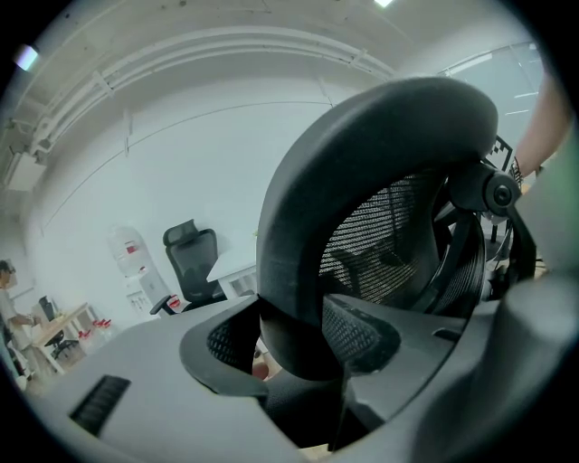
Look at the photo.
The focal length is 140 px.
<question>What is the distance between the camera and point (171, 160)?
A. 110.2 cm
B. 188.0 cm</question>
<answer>A</answer>
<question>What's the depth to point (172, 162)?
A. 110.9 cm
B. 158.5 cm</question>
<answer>A</answer>
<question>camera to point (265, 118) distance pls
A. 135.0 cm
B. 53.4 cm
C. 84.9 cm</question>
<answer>A</answer>
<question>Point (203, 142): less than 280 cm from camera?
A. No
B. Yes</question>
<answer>B</answer>
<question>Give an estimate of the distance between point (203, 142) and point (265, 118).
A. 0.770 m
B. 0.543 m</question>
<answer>A</answer>
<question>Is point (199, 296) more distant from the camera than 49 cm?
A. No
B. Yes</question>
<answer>B</answer>
